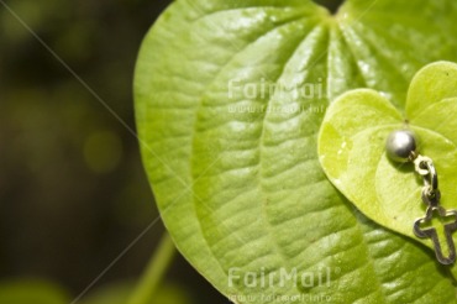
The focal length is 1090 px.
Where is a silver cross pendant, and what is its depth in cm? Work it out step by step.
Pixel: (435, 232)
Opposite edges: (430, 204), (448, 265)
Size in the image = sqrt((448 - 430)^2 + (265 - 204)^2) = 64 px
Real size: about 1.2 cm
Depth = focal length * real size / size in the image = 1090 * 1.2 / 64 = 20.4 cm
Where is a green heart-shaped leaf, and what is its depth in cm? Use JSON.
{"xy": [441, 139], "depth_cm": 21.0}
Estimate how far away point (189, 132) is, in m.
0.219
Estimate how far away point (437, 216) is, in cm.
20.4
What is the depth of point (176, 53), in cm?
22.4
